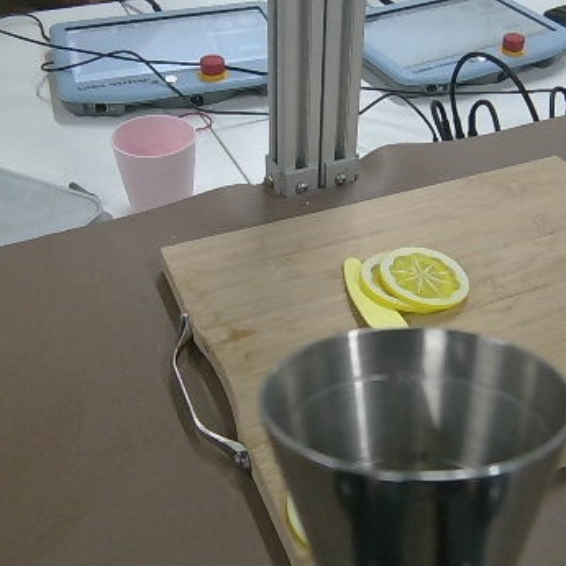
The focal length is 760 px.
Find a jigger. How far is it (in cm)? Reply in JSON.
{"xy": [419, 440], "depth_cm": 19.4}
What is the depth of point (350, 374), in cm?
19.6
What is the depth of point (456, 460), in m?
0.191
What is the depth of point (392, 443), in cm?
19.3
